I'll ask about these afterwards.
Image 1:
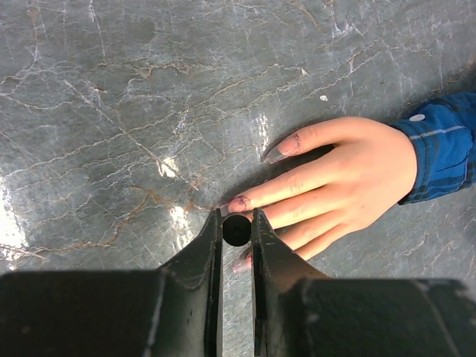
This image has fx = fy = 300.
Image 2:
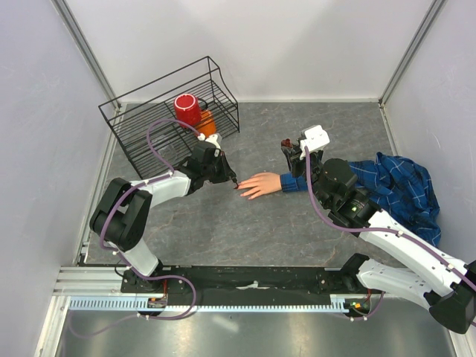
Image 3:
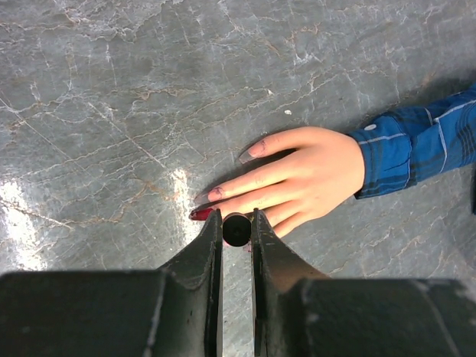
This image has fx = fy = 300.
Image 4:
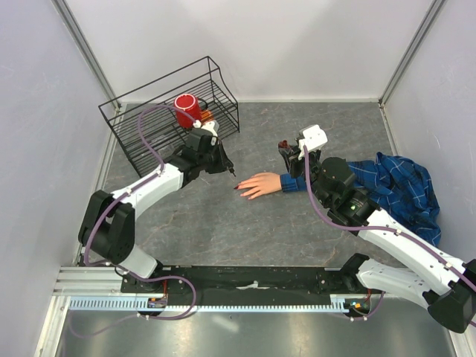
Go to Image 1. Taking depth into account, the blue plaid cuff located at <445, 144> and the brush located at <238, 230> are 188 millimetres apart.
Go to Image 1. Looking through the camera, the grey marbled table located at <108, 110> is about 161 millimetres away.
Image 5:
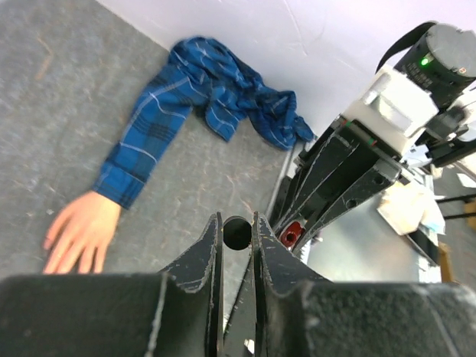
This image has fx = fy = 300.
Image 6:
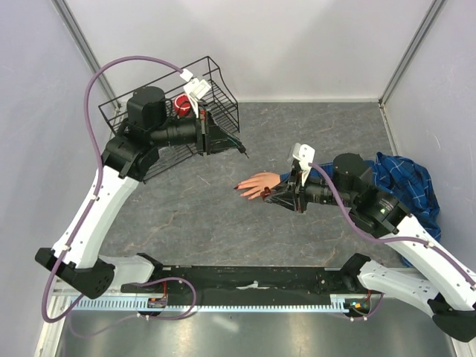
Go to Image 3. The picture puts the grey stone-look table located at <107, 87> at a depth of 220 millimetres.
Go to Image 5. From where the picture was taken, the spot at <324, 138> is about 269 millimetres away.
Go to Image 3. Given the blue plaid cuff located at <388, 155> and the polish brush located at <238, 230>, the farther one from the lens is the blue plaid cuff.
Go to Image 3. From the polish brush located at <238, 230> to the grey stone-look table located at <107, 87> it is 148 millimetres.
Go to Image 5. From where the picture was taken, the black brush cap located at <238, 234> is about 152 millimetres away.
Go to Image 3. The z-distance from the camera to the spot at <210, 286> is 75 millimetres.
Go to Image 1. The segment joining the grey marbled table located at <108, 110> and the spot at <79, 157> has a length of 29 millimetres.
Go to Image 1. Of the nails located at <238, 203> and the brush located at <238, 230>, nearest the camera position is the brush.
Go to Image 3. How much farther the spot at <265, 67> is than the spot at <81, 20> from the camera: 69 millimetres.
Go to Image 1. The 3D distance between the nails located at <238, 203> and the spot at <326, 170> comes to 64 millimetres.
